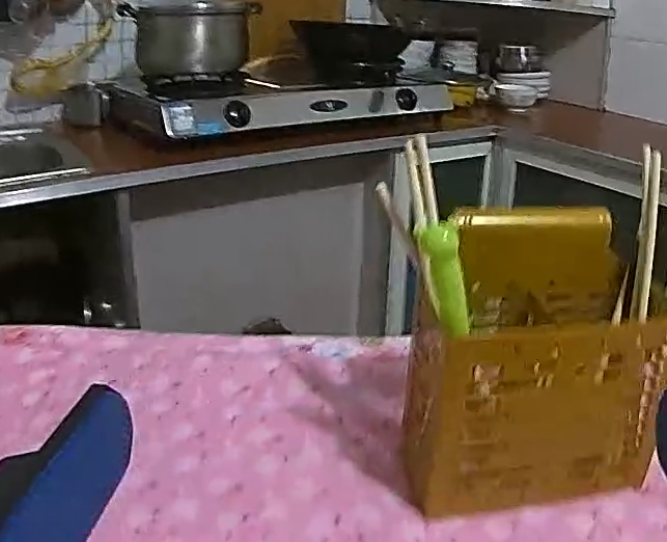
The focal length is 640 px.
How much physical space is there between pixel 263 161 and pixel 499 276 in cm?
81.7

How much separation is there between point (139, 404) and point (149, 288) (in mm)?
737

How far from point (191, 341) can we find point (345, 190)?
2.893ft

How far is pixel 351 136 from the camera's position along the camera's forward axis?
127.9 cm

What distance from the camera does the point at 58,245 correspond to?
106.9 centimetres

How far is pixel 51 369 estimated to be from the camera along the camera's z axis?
48.1cm

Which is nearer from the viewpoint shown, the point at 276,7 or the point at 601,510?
the point at 601,510

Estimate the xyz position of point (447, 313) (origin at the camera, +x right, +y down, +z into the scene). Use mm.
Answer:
(58, 22, 325)

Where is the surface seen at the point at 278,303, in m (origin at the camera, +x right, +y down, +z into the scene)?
(-0.118, 0.070, 1.370)

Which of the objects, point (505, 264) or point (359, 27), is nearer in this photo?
point (505, 264)

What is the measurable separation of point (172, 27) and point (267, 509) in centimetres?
104.5

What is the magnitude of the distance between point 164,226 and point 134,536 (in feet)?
2.81

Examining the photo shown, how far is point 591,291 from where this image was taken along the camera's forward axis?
397 mm

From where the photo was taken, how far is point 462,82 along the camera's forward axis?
5.338 feet

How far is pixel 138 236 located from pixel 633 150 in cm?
105.5

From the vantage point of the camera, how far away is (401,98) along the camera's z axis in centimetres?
138.2

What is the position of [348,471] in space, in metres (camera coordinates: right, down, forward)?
(0.008, 0.129, 0.397)

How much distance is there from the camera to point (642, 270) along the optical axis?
374 mm

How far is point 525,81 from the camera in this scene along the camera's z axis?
1.87 metres

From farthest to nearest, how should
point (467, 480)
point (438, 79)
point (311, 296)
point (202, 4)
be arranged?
point (438, 79)
point (311, 296)
point (202, 4)
point (467, 480)

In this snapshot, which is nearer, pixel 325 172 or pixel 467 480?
pixel 467 480

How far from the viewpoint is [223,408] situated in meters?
0.45

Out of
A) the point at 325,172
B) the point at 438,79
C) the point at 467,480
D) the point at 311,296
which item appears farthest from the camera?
the point at 438,79
